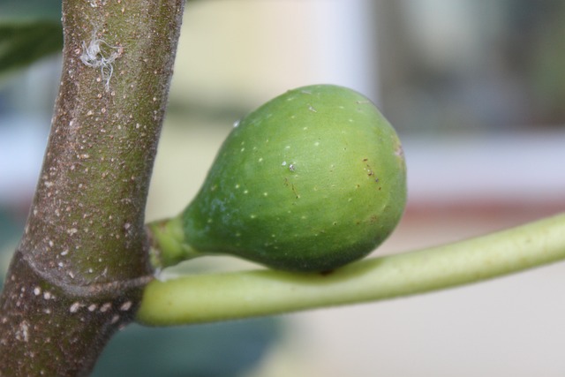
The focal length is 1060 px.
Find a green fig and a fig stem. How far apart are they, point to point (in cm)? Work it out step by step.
Green fig: pixel (297, 185), depth ≈ 14.4 cm
Fig stem: pixel (168, 243), depth ≈ 15.4 cm
Gap in the image plane ≈ 2.0 cm
Depth gap = 15.4 − 14.4 = 1.0 cm
Straight-line distance = √(gap in the image plane² + depth gap²) = √(2.0² + 1.0²) = 2.2 cm
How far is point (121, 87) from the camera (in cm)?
13.0
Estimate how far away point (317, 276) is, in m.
0.151
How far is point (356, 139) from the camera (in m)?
0.145
